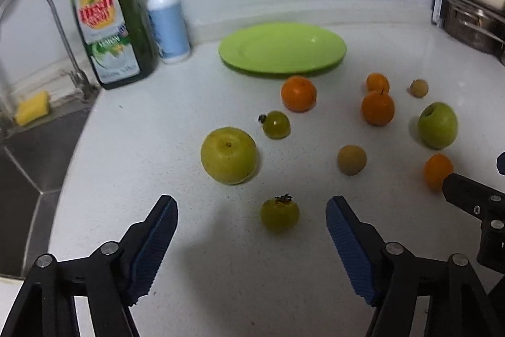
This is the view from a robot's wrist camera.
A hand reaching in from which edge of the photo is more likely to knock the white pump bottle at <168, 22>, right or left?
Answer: Left.
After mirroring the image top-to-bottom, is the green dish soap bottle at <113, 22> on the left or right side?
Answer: Left.
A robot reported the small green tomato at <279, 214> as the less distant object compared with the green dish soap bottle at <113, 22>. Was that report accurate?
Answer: Yes.
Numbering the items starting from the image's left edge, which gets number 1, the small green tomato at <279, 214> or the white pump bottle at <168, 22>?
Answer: The white pump bottle.
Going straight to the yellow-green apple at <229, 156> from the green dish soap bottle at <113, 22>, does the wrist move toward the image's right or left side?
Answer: Right.
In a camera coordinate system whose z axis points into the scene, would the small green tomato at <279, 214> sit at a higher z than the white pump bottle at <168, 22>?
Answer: No.
